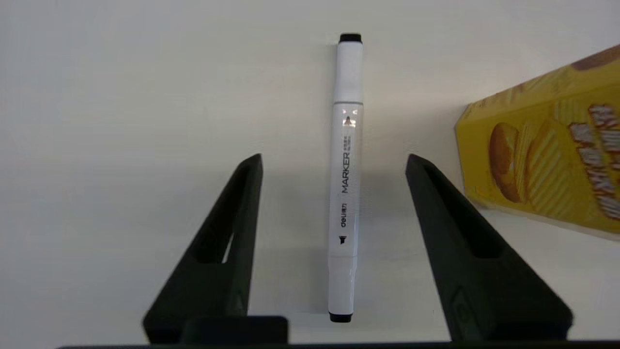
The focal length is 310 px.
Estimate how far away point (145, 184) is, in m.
0.182
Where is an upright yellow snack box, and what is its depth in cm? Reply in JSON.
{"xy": [548, 154], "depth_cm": 10.6}
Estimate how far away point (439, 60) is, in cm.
17.9
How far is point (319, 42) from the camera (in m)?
0.180
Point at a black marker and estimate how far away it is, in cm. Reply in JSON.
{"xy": [344, 179], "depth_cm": 17.1}
